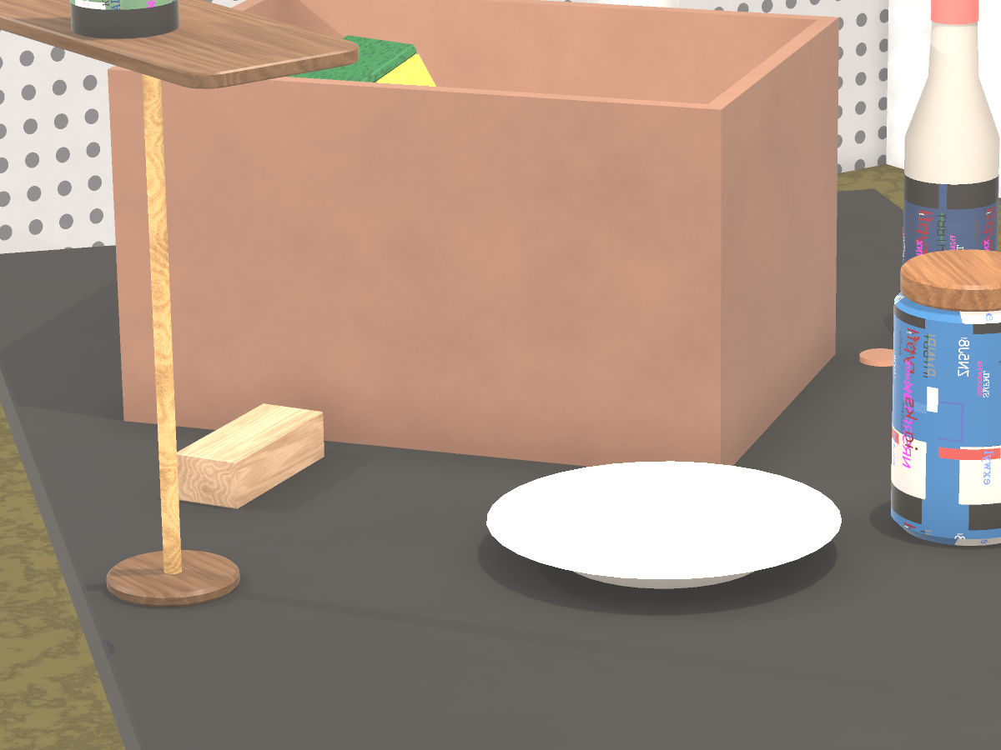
* **the key at (877, 357) z-depth (meters):** 2.44
* **the plate at (664, 522) distance from lens (meters):** 2.14
* **the block at (249, 456) z distance from camera (meters):** 2.19
* **the bottle at (951, 144) z distance from camera (meters):** 2.40
* **real distance the bottle at (951, 144) to the key at (877, 357) (meters):** 0.14
* **point (758, 291) depth from viewpoint (meters):** 2.27
